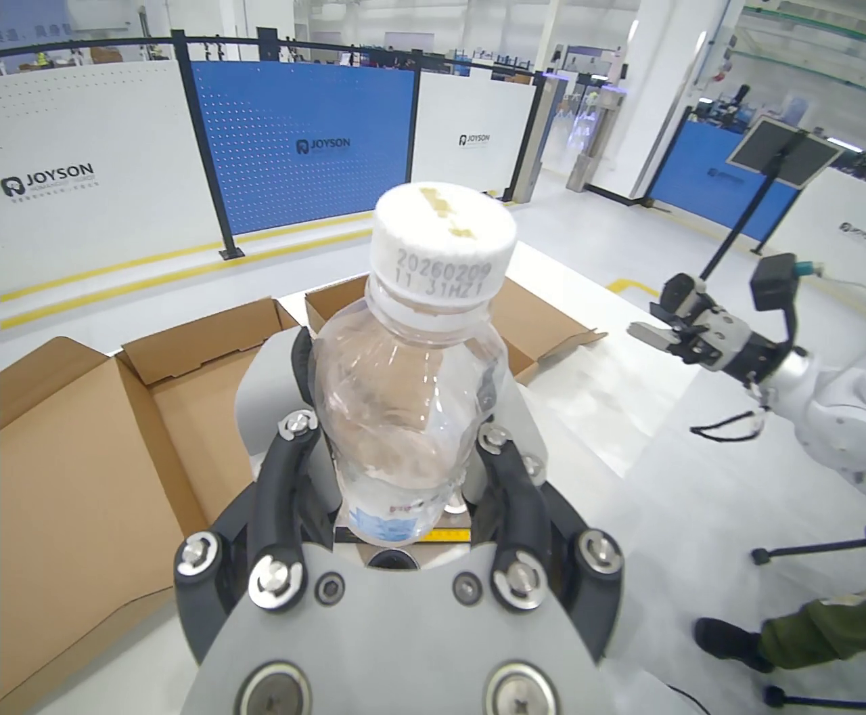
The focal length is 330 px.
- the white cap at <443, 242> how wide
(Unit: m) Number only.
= 0.032
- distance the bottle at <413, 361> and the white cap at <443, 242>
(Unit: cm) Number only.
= 3.4
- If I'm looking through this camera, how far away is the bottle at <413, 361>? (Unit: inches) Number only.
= 3.5
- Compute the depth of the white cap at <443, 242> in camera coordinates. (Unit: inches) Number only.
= 2.7
